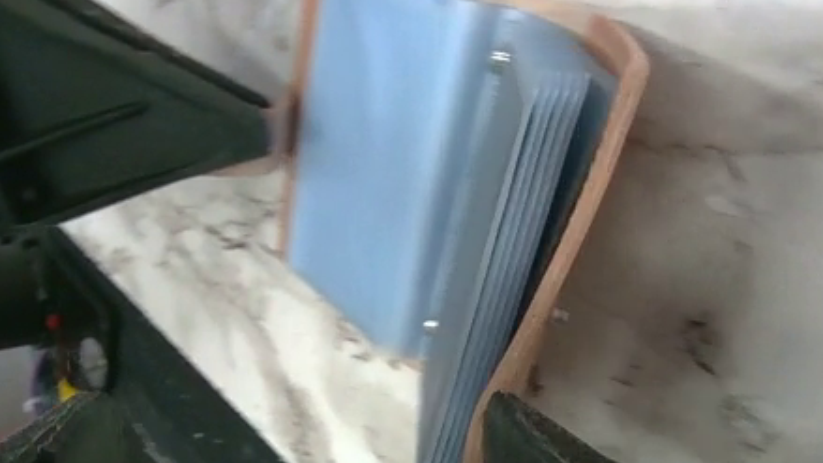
The left/right displacement of the card holder at (469, 83) relative to the tool tip is 39 mm to the right.
The distance between the lens and the card holder at (469, 83) is 192 mm.
